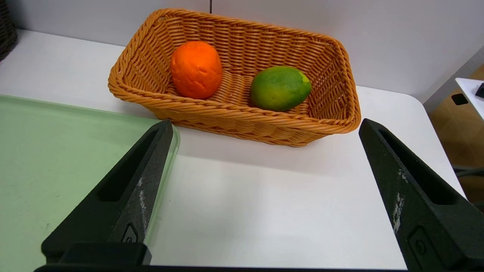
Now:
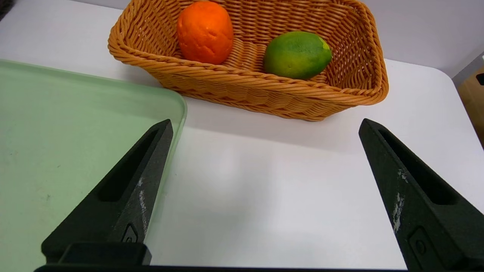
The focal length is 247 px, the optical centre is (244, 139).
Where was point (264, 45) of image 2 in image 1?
[251, 77]
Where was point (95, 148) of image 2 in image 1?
[93, 178]
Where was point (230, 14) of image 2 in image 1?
[219, 50]
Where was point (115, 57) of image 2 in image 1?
[115, 95]
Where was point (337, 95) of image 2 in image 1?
[315, 125]
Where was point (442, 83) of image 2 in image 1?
[414, 109]
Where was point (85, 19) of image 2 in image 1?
[84, 54]
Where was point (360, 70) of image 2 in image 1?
[337, 100]
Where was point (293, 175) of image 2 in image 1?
[280, 198]
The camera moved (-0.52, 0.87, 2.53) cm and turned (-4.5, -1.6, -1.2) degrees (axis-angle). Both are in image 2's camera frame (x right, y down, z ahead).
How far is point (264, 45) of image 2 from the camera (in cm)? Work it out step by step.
Same point in image 1: (251, 77)
Lens distortion: small
Without the rotation = (251, 77) rotated by (4.5, 1.6, 1.2) degrees = (260, 56)
Disparity in y = 56 - 45 = 11 px
Pixels from centre = 56 - 139 = -83 px
Depth = (focal length * move down - pixels from centre * move ahead) / disparity = (247 * 0.87 - (-83) * 2.53) / 11 = (214.89 - (-209.99)) / 11 = 424.88 / 11 = 38.6 cm
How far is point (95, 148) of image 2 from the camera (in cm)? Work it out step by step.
Same point in image 1: (93, 178)
Lens distortion: small
Without the rotation = (93, 178) rotated by (4.5, 1.6, 1.2) degrees = (103, 155)
Disparity in x = 103 - 95 = 8 px, too small to triangulate
Estimated depth: about 27.8 cm
